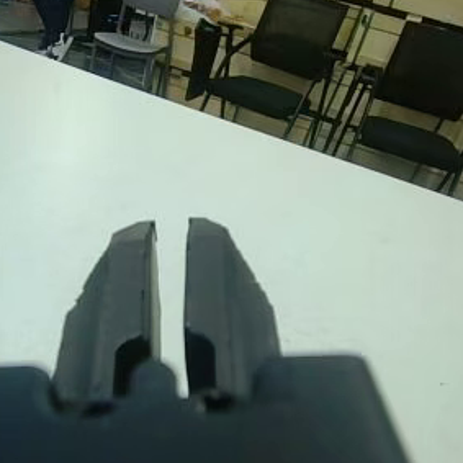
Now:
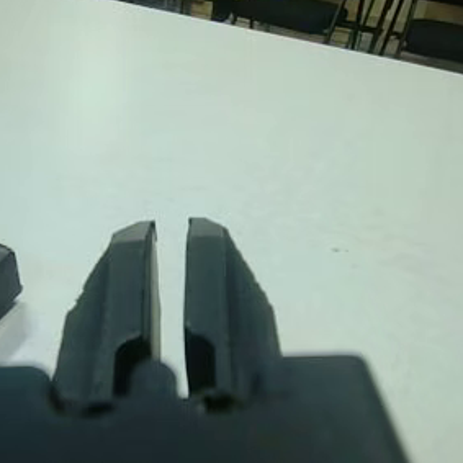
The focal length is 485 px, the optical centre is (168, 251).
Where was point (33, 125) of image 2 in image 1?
[9, 191]
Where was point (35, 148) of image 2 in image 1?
[8, 214]
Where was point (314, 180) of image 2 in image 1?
[263, 270]
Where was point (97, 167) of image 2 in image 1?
[65, 239]
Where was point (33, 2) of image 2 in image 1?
[20, 69]
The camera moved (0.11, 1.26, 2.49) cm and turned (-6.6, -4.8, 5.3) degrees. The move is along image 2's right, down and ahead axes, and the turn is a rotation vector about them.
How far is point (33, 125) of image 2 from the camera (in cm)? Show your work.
In image 1: (9, 191)
Lens distortion: small
Without the rotation = (9, 191) rotated by (6.6, 4.8, -5.3) degrees = (43, 149)
Shift in y = 149 - 125 = 24 px
Pixels from centre = 149 - 251 = -102 px
Depth = (focal length * move down - pixels from centre * move ahead) / shift = (485 * 1.26 - (-102) * 2.49) / 24 = (611.1 - (-253.98)) / 24 = 865.08 / 24 = 36.0 cm
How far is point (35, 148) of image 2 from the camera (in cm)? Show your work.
In image 1: (8, 214)
Lens distortion: small
Without the rotation = (8, 214) rotated by (6.6, 4.8, -5.3) degrees = (45, 172)
Shift in y = 172 - 148 = 24 px
Pixels from centre = 172 - 251 = -79 px
Depth = (focal length * move down - pixels from centre * move ahead) / shift = (485 * 1.26 - (-79) * 2.49) / 24 = (611.1 - (-196.71)) / 24 = 807.81 / 24 = 33.7 cm
